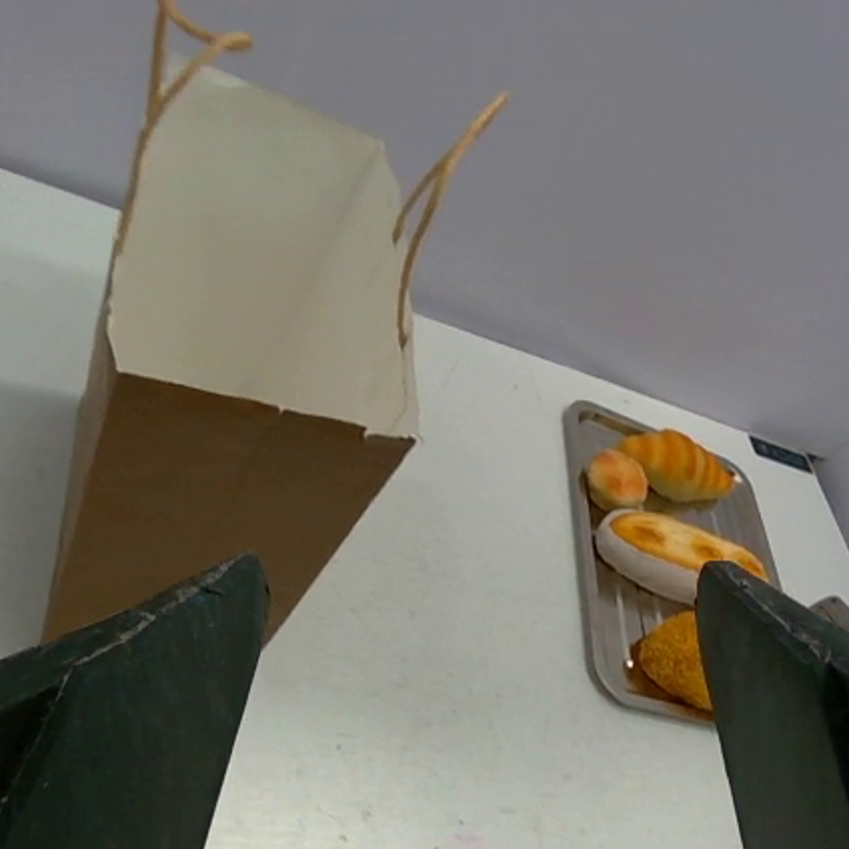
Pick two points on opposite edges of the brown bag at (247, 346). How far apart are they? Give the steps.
Actual size: about 11.8 cm
Opposite edges: (102, 318), (412, 378)
Size in the image = sqrt((412 - 102)^2 + (378 - 318)^2) = 316 px
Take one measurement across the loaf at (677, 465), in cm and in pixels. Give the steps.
Actual size: about 10.0 cm
Opposite edges: (644, 432), (709, 497)
Size in the image = sqrt((709 - 644)^2 + (497 - 432)^2) = 92 px
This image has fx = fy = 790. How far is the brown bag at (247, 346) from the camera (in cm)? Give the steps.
Depth = focal length * actual size / size in the image = 790 * 11.8 / 316 = 29.5 cm
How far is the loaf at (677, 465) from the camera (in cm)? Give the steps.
Depth = focal length * actual size / size in the image = 790 * 10.0 / 92 = 85.9 cm
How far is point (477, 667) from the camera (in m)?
0.59
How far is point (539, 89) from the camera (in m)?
0.65
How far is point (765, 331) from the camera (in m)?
0.89
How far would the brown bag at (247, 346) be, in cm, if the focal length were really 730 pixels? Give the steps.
Depth = focal length * actual size / size in the image = 730 * 11.8 / 316 = 27.3 cm
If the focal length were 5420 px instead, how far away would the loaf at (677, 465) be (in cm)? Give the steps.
Depth = focal length * actual size / size in the image = 5420 * 10.0 / 92 = 589.1 cm
